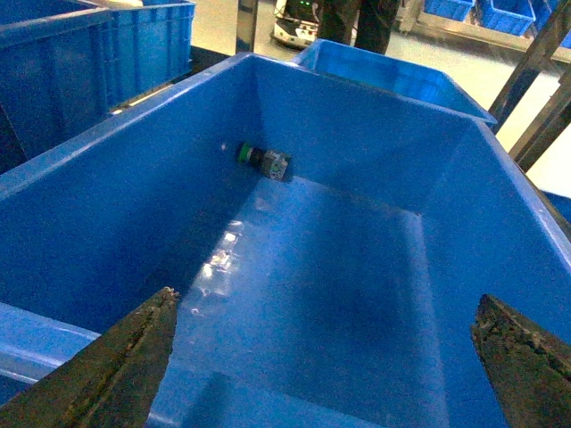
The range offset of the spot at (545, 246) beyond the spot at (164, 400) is 0.15 m.
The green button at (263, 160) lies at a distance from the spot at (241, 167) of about 0.04 m.
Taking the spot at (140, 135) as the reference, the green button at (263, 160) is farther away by 0.28 m.
